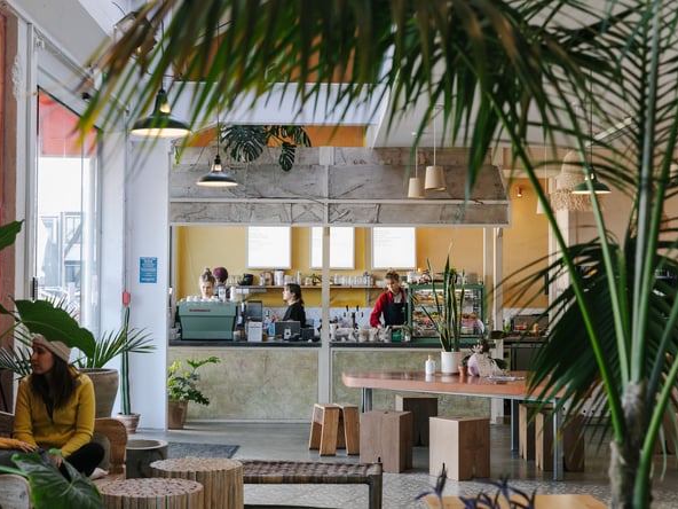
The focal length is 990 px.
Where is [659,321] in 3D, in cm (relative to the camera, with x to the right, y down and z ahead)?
(94, 20, 294)

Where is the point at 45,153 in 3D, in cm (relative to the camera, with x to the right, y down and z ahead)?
(-236, -81, 797)

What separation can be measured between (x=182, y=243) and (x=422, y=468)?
7.50 metres

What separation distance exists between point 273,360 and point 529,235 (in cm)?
547

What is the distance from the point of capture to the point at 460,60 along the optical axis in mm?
2178

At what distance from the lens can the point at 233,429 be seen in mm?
10915

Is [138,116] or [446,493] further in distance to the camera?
[446,493]

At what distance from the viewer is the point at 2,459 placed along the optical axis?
15.0 ft

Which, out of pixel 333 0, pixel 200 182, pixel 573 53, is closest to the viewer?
pixel 333 0

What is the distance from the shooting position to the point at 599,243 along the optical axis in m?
2.87

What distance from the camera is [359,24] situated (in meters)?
1.47

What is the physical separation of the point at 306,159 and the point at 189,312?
7.24ft

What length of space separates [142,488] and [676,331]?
263 centimetres

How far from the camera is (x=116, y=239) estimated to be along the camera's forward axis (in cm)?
1030

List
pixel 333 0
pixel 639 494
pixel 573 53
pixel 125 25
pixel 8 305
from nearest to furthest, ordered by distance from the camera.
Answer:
pixel 333 0
pixel 639 494
pixel 573 53
pixel 8 305
pixel 125 25

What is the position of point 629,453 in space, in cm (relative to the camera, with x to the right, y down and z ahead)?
(61, 41, 208)

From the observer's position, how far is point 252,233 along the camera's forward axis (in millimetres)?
15023

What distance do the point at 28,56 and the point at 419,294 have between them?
678 centimetres

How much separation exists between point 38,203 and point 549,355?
5813 millimetres

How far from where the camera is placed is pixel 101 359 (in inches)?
295

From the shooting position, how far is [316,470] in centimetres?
594

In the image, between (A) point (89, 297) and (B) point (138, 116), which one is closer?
(B) point (138, 116)

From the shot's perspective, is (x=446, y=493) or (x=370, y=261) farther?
(x=370, y=261)
